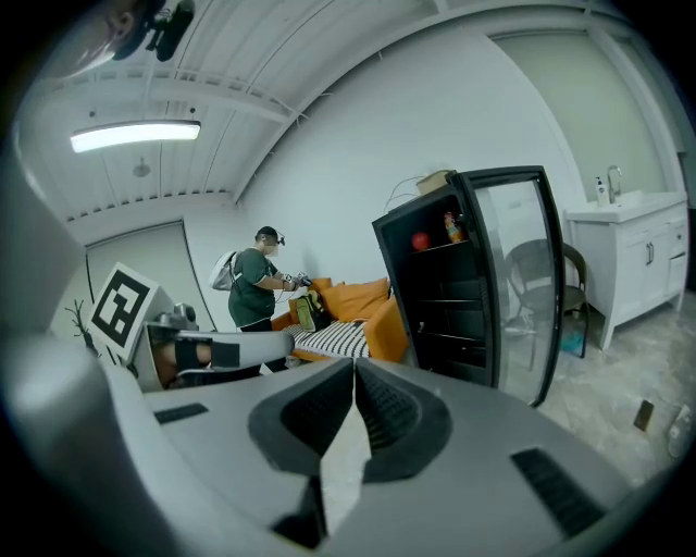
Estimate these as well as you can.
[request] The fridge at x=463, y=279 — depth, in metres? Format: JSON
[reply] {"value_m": 0.681}
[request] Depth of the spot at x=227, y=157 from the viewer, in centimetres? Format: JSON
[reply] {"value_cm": 173.4}
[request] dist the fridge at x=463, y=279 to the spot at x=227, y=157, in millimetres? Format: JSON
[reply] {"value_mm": 3123}
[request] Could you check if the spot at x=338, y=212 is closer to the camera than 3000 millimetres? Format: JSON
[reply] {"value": true}
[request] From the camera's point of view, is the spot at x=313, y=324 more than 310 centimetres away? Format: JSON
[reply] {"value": false}
